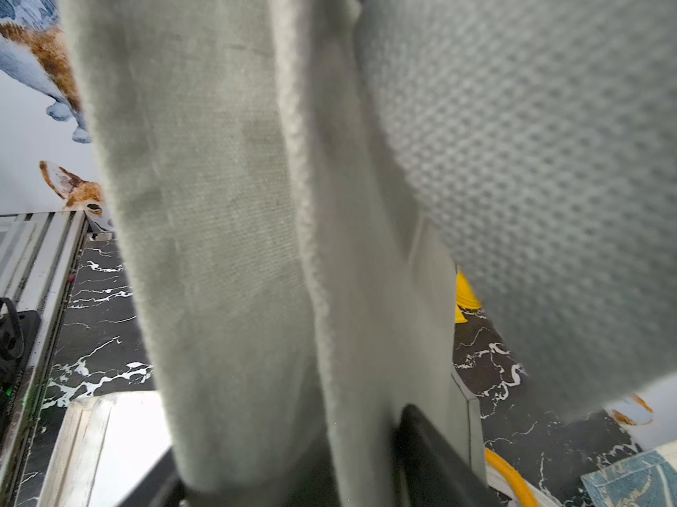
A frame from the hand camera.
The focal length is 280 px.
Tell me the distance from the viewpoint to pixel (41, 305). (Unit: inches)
13.0 inches
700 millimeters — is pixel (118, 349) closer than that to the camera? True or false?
true
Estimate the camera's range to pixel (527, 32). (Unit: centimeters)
4.7 centimeters
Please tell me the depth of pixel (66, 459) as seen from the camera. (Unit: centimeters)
22.8 centimeters
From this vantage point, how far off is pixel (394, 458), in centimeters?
7.9 centimeters
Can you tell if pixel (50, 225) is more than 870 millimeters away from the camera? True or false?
false
